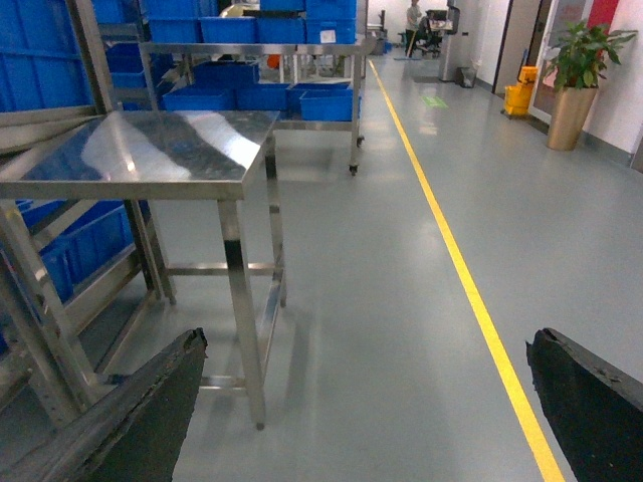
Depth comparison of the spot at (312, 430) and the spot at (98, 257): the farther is the spot at (98, 257).
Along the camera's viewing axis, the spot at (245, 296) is 0.933m out.
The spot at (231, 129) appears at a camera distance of 1.116m.
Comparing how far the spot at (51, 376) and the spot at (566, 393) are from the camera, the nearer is the spot at (566, 393).
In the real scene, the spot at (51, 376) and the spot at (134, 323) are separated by 0.470m, point to point.
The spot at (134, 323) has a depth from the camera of 1.515m.
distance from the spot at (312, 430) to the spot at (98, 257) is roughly 0.978m
